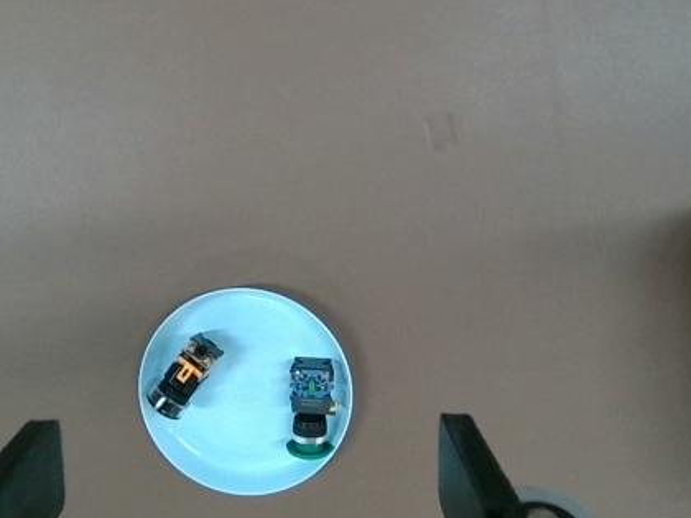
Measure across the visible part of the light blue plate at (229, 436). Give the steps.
True size ≈ 18.2 cm
Edge pixels: (245, 288), (245, 494)
Size in pixels = 494 - 288 = 206 px
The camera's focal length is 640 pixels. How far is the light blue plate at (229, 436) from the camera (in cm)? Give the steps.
Depth = focal length × true size / size in pixels = 640 × 18.2 / 206 = 56.5 cm
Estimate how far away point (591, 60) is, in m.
0.511
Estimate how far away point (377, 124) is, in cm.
53.0
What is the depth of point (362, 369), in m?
0.551
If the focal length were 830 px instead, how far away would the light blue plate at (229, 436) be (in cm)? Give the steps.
Depth = focal length × true size / size in pixels = 830 × 18.2 / 206 = 73.3 cm
